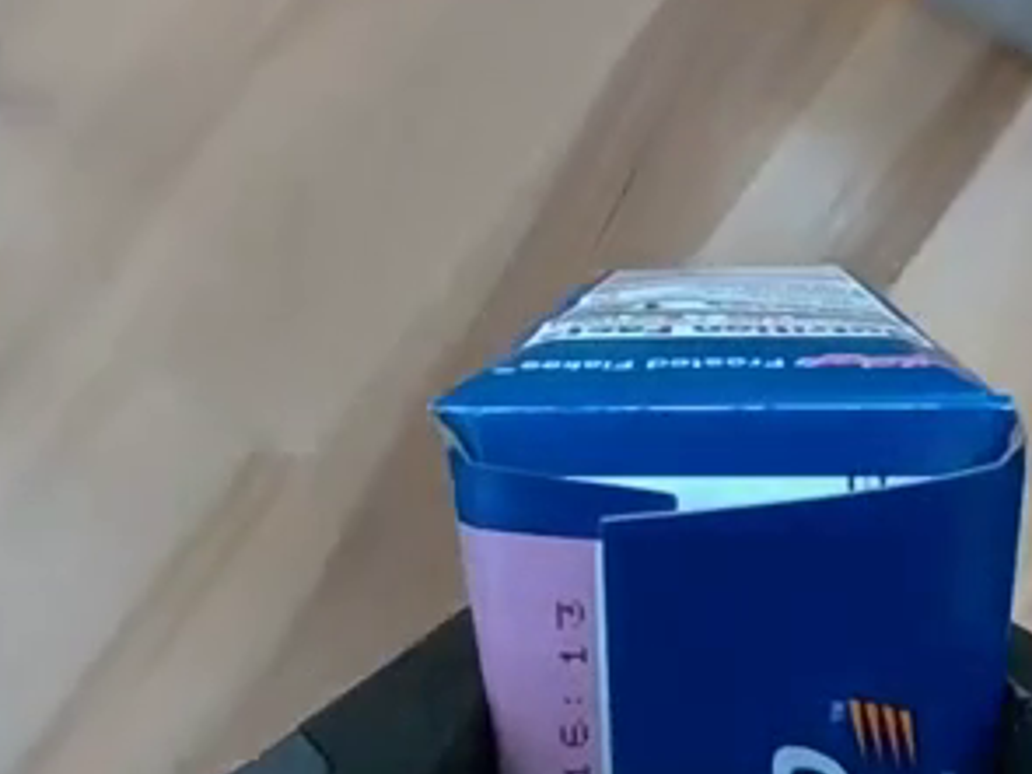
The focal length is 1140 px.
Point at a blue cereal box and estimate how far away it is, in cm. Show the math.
Pixel: (736, 681)
Edges: (481, 667), (1005, 667)
Size in the image = 1005 − 481 = 524 px
True size ≈ 3.6 cm
Depth = focal length × true size ÷ size in the image = 1140 × 3.6 ÷ 524 = 7.8 cm
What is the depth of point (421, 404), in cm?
27.3
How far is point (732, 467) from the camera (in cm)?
7.2
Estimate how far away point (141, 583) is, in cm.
26.6
